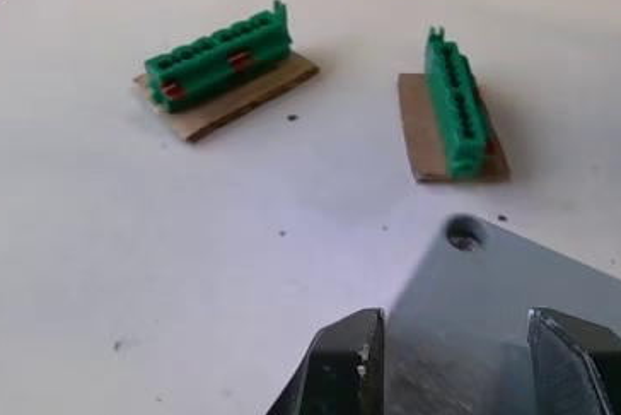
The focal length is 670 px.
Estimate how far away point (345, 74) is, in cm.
20.9
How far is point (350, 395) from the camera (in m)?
0.072
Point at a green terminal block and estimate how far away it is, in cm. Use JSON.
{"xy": [203, 69], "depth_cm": 18.3}
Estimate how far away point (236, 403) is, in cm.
14.1
